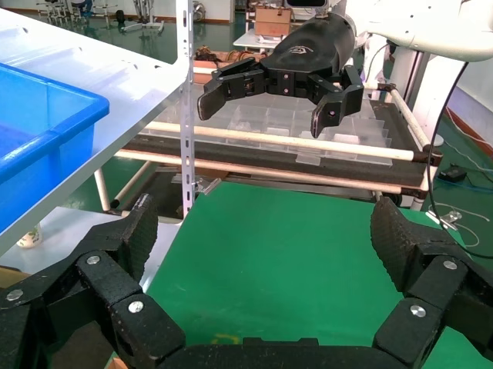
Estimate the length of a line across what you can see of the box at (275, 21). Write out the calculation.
True size: about 26.7 cm
Opposite edges: (256, 21), (290, 22)
Apparent size = sqrt((290 - 256)^2 + (22 - 21)^2) = 34 px
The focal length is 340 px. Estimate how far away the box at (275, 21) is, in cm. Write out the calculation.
Depth = focal length * true size / apparent size = 340 * 26.7 / 34 = 267.0 cm
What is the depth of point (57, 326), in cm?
9.9
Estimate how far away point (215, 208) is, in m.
0.69
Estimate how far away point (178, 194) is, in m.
1.25
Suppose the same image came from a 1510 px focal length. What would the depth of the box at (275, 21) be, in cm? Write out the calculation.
Depth = focal length * true size / apparent size = 1510 * 26.7 / 34 = 1185.8 cm
